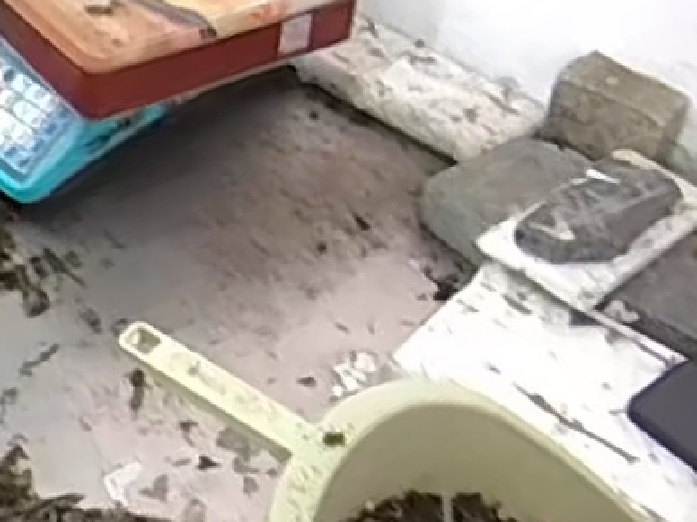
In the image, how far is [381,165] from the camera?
102.9cm

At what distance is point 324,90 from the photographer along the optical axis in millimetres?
1104

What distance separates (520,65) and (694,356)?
0.40 meters

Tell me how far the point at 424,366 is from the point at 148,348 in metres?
0.22

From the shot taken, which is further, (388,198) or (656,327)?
(388,198)

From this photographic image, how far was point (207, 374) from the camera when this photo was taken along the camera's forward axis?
64.4cm

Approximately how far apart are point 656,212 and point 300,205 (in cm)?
29.4

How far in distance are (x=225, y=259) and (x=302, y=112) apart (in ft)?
0.83

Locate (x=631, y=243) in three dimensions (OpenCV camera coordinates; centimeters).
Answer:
(21.9, -1.6, 88.5)

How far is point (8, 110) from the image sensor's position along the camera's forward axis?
0.89m

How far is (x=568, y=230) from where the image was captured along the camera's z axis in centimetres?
85.9

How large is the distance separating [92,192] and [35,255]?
9.0 centimetres

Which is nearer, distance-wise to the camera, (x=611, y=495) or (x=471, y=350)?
(x=611, y=495)

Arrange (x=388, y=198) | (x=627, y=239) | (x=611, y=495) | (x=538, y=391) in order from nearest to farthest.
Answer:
1. (x=611, y=495)
2. (x=538, y=391)
3. (x=627, y=239)
4. (x=388, y=198)

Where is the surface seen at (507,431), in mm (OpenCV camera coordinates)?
(95, 104, 690)

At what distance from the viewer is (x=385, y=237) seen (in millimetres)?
947

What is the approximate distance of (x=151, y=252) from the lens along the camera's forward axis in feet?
2.87

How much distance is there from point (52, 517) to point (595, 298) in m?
0.53

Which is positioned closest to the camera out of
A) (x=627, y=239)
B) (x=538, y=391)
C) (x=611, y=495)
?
(x=611, y=495)

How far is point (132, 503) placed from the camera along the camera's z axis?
690 mm

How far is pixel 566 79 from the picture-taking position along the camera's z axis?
1.02 m

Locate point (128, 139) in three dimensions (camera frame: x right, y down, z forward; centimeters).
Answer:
(-19.0, -10.5, 91.4)

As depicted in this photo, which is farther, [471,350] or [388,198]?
[388,198]
